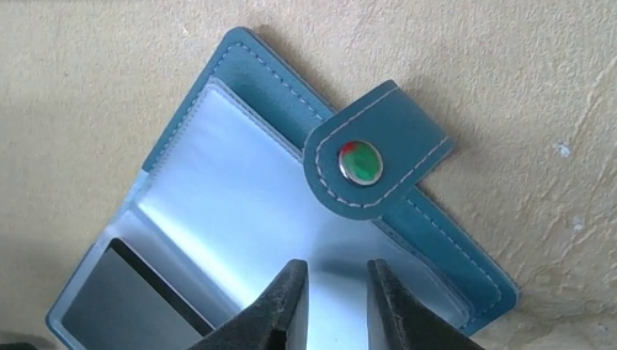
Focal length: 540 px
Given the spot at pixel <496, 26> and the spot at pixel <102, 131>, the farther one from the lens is the spot at pixel <102, 131>.
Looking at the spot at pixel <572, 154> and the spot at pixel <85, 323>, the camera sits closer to the spot at pixel <572, 154>.
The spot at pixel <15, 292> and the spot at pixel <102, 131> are 10 cm apart.
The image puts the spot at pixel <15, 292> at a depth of 23 cm.
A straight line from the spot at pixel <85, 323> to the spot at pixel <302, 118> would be 12 cm long.
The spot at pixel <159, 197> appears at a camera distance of 17 cm.
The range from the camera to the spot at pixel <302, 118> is 14 cm.
